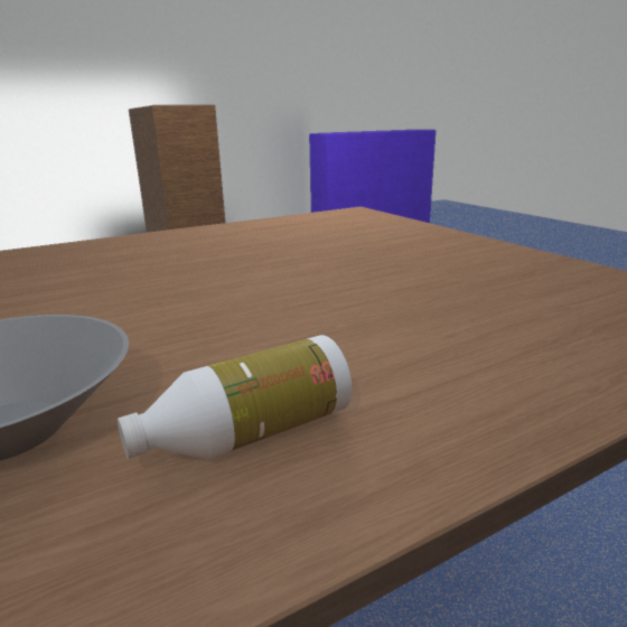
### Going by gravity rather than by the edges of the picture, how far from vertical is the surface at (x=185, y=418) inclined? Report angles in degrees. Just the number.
29

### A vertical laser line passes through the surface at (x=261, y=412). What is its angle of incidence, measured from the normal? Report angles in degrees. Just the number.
79

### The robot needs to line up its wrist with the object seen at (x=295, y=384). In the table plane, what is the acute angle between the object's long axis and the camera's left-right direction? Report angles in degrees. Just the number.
31

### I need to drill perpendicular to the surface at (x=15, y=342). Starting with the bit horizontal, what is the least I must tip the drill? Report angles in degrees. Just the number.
46

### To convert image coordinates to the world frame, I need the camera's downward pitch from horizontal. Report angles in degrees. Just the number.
22

